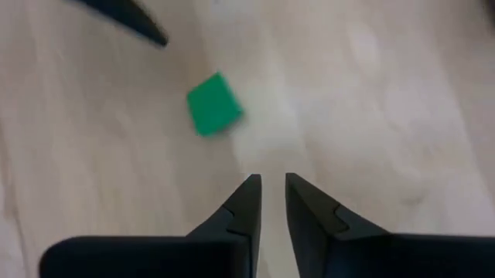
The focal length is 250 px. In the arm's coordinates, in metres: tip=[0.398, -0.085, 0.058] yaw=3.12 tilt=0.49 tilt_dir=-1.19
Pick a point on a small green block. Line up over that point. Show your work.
Small green block: pixel (215, 108)
Going straight down, the gripper lands at: (282, 176)
Offset right in the picture ~ -0.041 m
Offset up in the picture ~ 0.043 m
Picture right, in the arm's axes = (cos(yaw), sin(yaw)) = (cos(3.12), sin(3.12)) = (-1.000, 0.022)
Picture up, in the arm's axes = (-sin(yaw), cos(yaw)) = (-0.022, -1.000)
Move = offset right * picture right + offset up * picture up = -0.041 * (-1.000, 0.022) + 0.043 * (-0.022, -1.000) = (0.040, -0.044) m
New position = tip + move = (0.398, -0.085) + (0.040, -0.044) = (0.438, -0.129) m
Length of the move = sqrt(0.040**2 + (-0.044)**2) = 0.059 m
Lined up already (within 0.02 m)? 0.059 >= 0.02, so no
